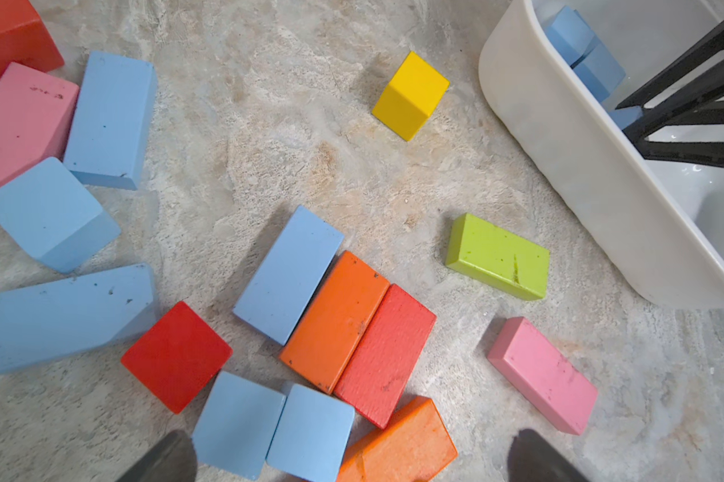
fingertip distance (the blue cube at column 109, row 133): 16 cm
the red cube at column 182, row 352 separation from fingertips: 8 cm
forward reach from the gripper tips to the orange block at column 319, row 349: 7 cm
gripper lateral delta to the light blue block at column 40, row 324: 12 cm left
